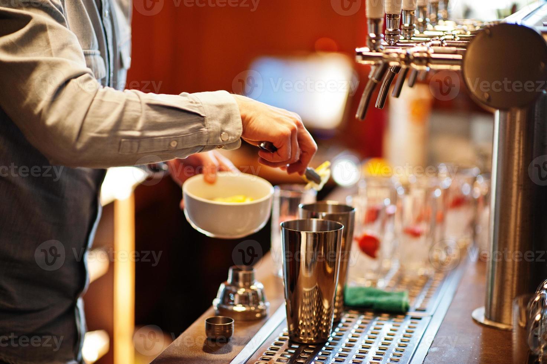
<question>0.2 m of clearance, enough for the second metal shaker located at (347, 239)?</question>
<answer>yep</answer>
<question>0.3 m: is the white bowl wider than that?</question>
<answer>nope</answer>
<question>How far away from the viewer does the green bar towel sit, in m? Round it. Digits only.</question>
<answer>1.4</answer>
<question>Which one is more in the foreground, the second metal shaker located at (347, 239) or the drinking glass located at (381, 201)?</question>
<answer>second metal shaker</answer>
